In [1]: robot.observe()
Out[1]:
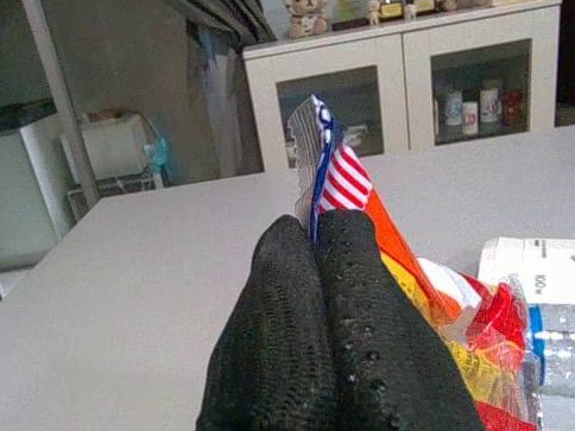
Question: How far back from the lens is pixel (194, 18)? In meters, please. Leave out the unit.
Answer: 1.262

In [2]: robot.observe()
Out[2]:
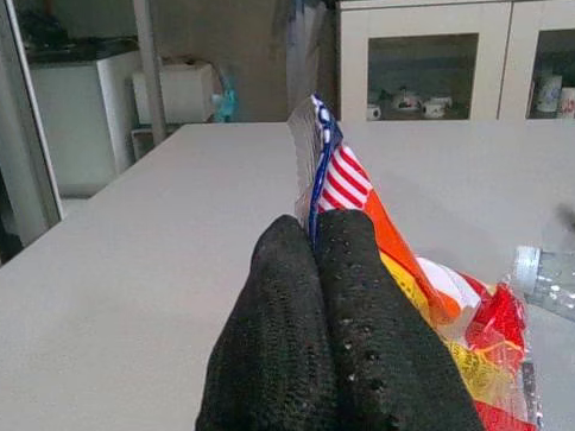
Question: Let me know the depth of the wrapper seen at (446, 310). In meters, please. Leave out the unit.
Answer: 0.134

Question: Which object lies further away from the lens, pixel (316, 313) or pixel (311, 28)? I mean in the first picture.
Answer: pixel (311, 28)

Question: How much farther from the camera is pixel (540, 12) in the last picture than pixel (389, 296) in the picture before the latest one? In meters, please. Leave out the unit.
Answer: 0.923

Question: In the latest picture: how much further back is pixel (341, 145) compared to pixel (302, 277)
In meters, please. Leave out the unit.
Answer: 0.032

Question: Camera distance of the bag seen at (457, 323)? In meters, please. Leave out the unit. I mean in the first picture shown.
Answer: 0.143

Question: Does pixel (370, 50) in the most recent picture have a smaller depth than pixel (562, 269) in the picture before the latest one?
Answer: no

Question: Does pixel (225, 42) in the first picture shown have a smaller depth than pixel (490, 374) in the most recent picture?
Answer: no

